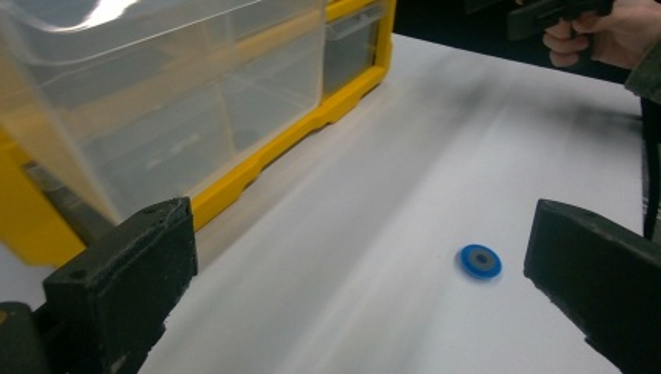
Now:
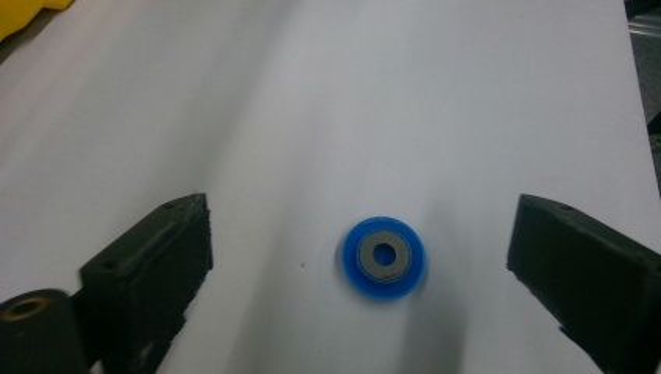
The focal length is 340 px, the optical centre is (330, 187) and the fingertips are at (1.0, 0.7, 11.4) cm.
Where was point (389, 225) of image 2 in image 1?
[485, 248]
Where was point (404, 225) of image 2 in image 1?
[493, 250]
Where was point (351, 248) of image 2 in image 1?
[465, 253]
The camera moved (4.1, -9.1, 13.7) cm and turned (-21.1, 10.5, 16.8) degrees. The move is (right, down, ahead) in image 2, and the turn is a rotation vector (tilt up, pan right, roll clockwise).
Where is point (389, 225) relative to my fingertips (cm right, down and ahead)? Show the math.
In image 1: (485, 248)
Lens distortion: small
Without the rotation = (485, 248) rotated by (21.1, -10.5, -16.8) degrees = (410, 86)
Parallax in y = 86 - 225 = -139 px
Pixels from centre = 86 - 187 = -101 px
Depth = (focal length × move down - pixels from centre × move ahead) / parallax = (340 × (-9.1) - (-101) × 13.7) / (-139) = (-3094 - (-1383.7)) / (-139) = -1710.3 / (-139) = 12.3 cm
Right of the camera = (x - centre x) × depth / focal length = (389 - 330) × 12.3 / 340 = 2.1 cm
Down from the camera = (y - centre y) × depth / focal length = (225 - 187) × 12.3 / 340 = 1.4 cm
Offset = (right, down, depth) - fingertips = (2.1, 1.4, 12.3) - (1.0, 0.7, 11.4) = (1.1, 0.7, 0.9) cm
Between the fingers? maybe
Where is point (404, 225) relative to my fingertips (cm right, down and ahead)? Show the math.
In image 1: (493, 250)
Lens distortion: small
Without the rotation = (493, 250) rotated by (21.1, -10.5, -16.8) degrees = (417, 86)
Parallax in y = 86 - 225 = -139 px
Pixels from centre = 86 - 187 = -101 px
Depth = (focal length × move down - pixels from centre × move ahead) / parallax = (340 × (-9.1) - (-101) × 13.7) / (-139) = (-3094 - (-1383.7)) / (-139) = -1710.3 / (-139) = 12.3 cm
Right of the camera = (x - centre x) × depth / focal length = (404 - 330) × 12.3 / 340 = 2.7 cm
Down from the camera = (y - centre y) × depth / focal length = (225 - 187) × 12.3 / 340 = 1.4 cm
Offset = (right, down, depth) - fingertips = (2.7, 1.4, 12.3) - (1.0, 0.7, 11.4) = (1.7, 0.7, 0.9) cm
Between the fingers? maybe
